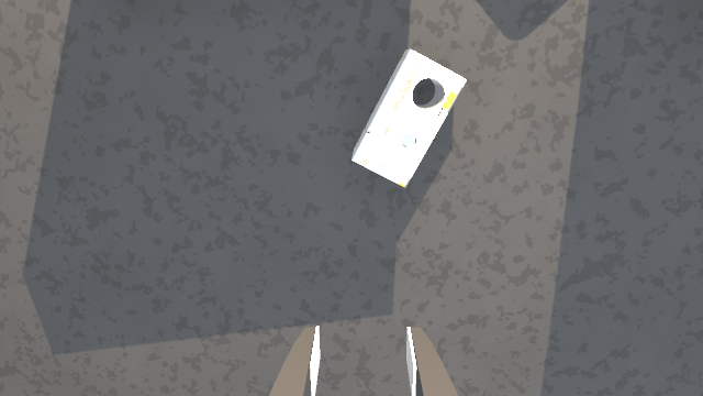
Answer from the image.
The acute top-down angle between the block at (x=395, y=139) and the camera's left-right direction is 63 degrees.
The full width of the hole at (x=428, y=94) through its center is 1.7 cm.
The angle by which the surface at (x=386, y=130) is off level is 0 degrees.
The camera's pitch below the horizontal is 74 degrees.
